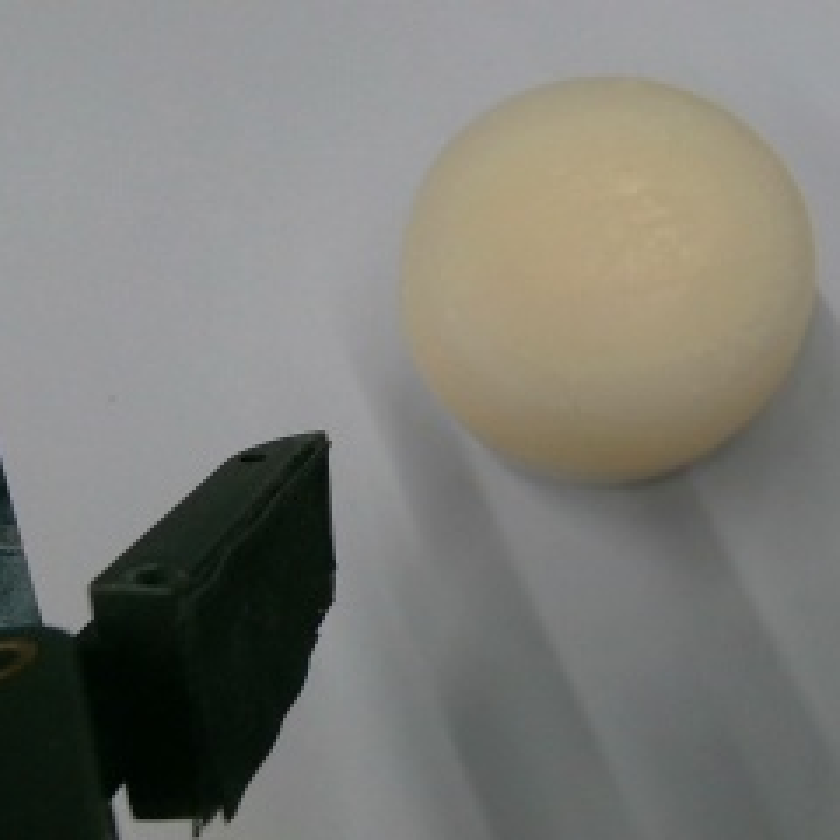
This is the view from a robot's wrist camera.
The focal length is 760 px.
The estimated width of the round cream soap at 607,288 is 64 millimeters.
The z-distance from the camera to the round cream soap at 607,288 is 112 millimeters.
